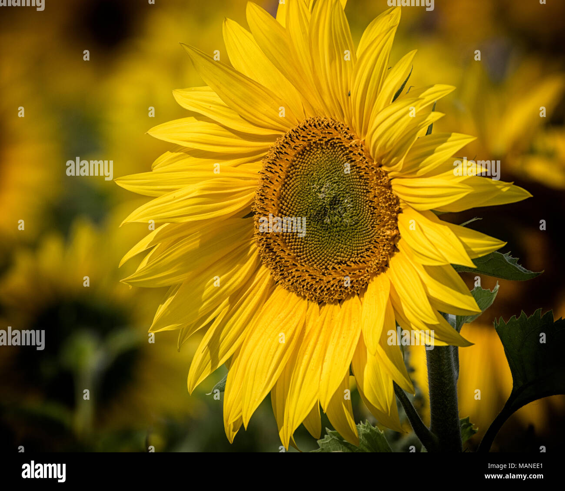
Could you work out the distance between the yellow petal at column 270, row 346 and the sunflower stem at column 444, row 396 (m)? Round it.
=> Roughly 0.09 m
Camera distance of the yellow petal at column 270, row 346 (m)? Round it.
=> Roughly 0.46 m
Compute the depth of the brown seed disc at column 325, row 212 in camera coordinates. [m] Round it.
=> Roughly 0.46 m
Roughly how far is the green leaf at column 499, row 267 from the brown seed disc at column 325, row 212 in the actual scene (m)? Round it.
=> Roughly 0.10 m
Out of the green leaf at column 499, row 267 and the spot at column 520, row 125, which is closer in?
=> The green leaf at column 499, row 267
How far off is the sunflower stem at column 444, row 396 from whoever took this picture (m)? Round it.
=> Roughly 0.45 m
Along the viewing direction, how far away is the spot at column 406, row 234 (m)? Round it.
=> Roughly 0.42 m
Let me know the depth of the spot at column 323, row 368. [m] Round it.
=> Roughly 0.45 m
